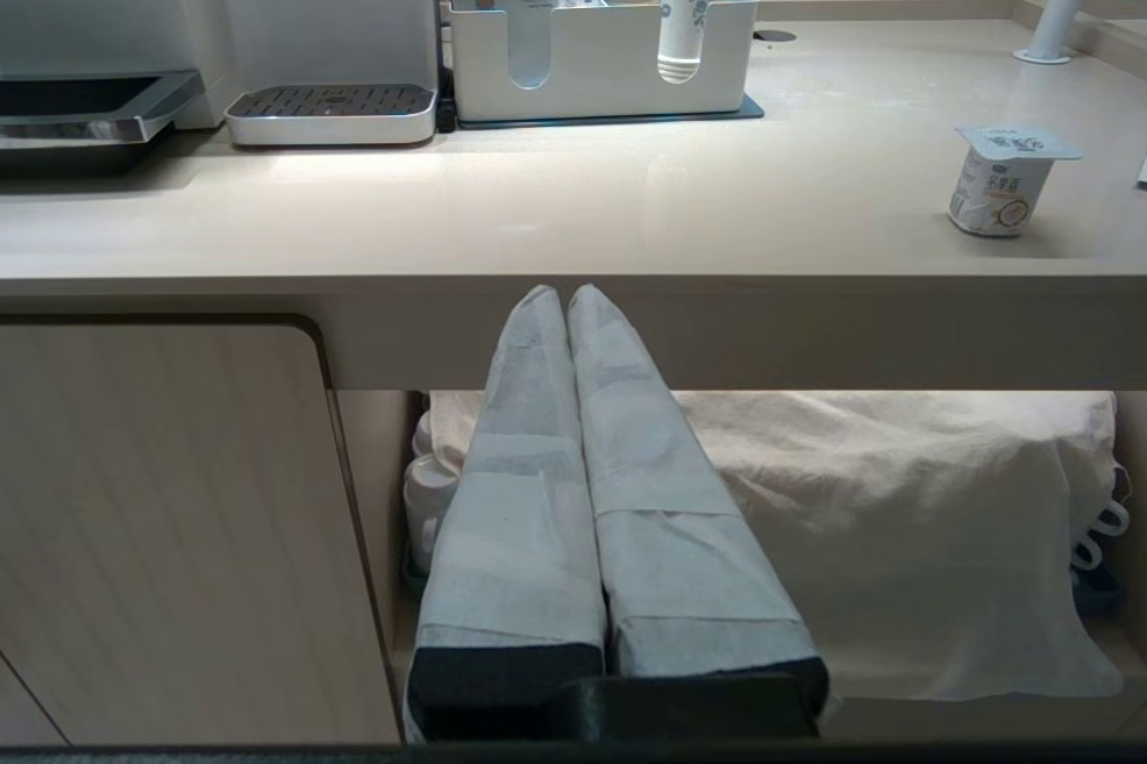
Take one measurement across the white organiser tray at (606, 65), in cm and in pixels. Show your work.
Actual size ≈ 9.5 cm
Edge pixels: (602, 7), (611, 115)
Size in the image = √((611 - 602)² + (115 - 7)²) = 108 px
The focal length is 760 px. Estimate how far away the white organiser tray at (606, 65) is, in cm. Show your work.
Distance = focal length × actual size / size in the image = 760 × 9.5 / 108 = 66.9 cm
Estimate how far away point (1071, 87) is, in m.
0.786
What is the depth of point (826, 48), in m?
0.920
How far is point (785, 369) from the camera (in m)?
0.538
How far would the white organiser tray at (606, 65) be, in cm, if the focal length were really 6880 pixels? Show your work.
Distance = focal length × actual size / size in the image = 6880 × 9.5 / 108 = 605.2 cm
